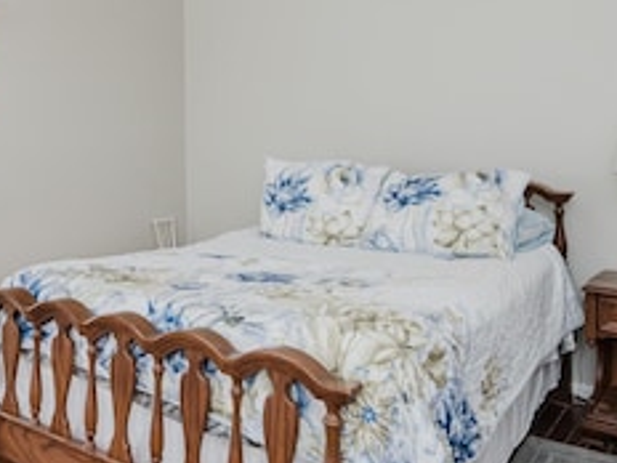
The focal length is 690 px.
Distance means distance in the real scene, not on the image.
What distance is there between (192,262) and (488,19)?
2030mm

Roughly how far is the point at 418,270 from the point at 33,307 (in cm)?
147

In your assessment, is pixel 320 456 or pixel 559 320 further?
pixel 559 320

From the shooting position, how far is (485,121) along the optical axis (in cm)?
371

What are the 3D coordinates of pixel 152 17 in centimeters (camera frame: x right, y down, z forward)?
(-106, -146, 442)

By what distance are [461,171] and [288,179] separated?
0.89 meters

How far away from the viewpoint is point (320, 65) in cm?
419

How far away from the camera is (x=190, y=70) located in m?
4.74

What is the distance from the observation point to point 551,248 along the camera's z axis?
3382 mm

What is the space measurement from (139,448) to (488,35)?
2.66m

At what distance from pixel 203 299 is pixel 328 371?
1.73ft

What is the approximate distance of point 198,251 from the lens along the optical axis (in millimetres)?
3195

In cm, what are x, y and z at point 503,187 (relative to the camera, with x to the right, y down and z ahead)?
(86, -23, 330)

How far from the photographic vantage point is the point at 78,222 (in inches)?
160

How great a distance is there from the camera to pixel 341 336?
72.5 inches

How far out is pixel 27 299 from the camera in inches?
91.1

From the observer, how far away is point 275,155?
443cm

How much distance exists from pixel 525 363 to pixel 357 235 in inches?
37.9

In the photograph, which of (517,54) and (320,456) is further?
(517,54)

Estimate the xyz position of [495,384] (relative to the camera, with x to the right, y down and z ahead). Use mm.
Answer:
(587, 475, 2444)
